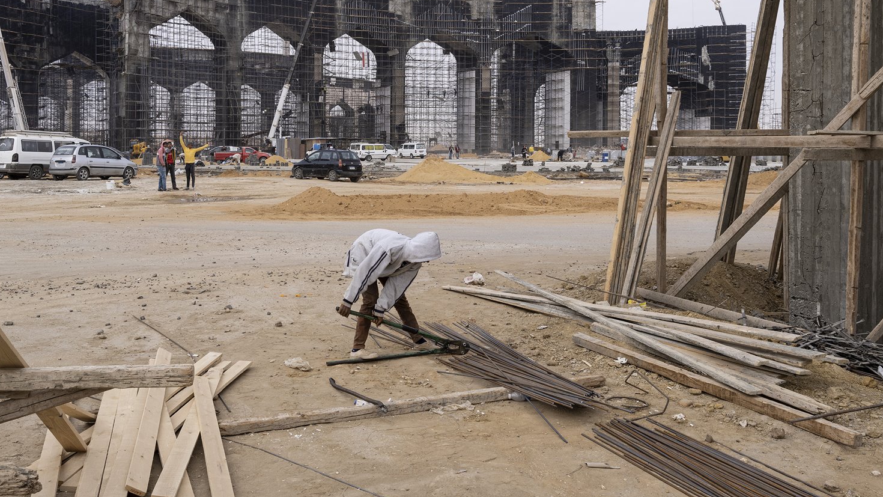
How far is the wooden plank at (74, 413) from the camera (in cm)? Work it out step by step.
Opposite edges: (60, 404), (94, 421)
True span ~ 21.9 cm
Apparent span = sqrt((94 - 60)**2 + (421 - 404)**2) = 38 px
Focal length ~ 780 px
Distance from the camera = focal length * true span / apparent span = 780 * 21.9 / 38 = 449.5 cm
